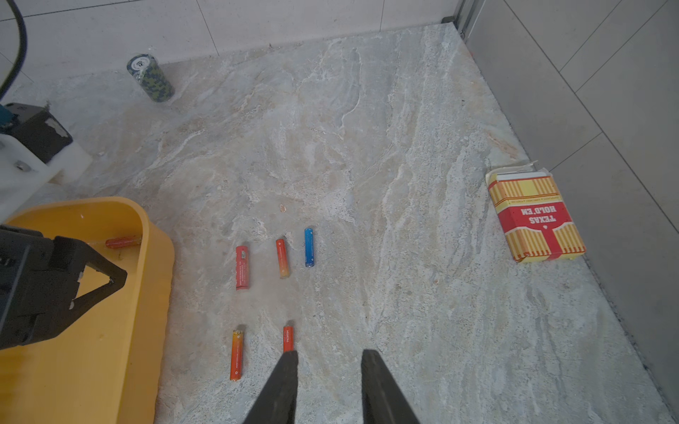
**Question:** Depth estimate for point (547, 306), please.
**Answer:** 259 mm

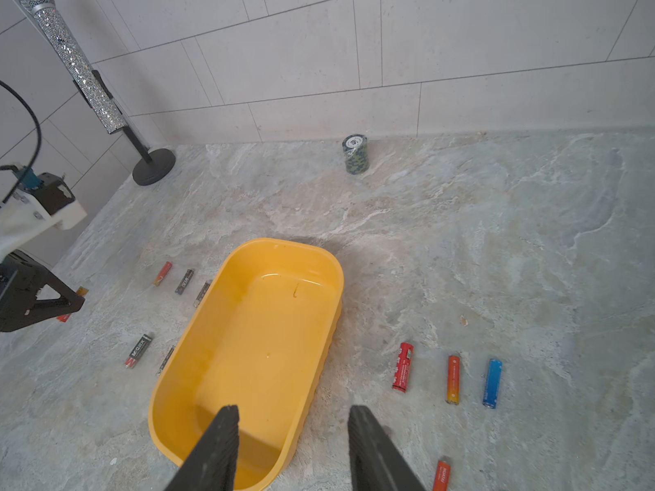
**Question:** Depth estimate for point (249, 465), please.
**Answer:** 277 mm

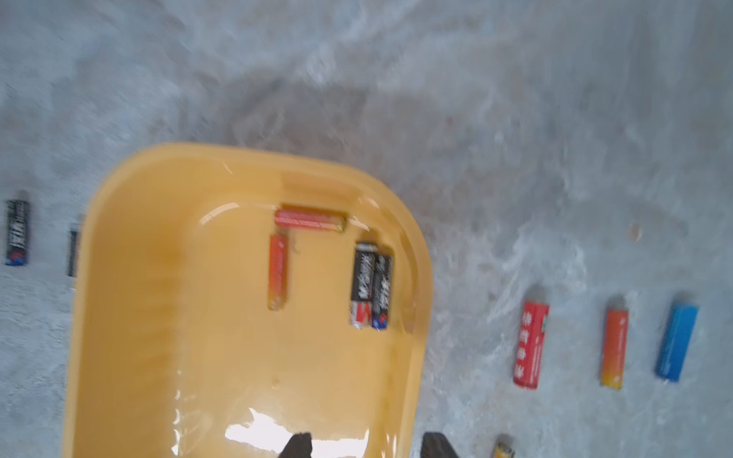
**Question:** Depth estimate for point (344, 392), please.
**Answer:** 204 mm

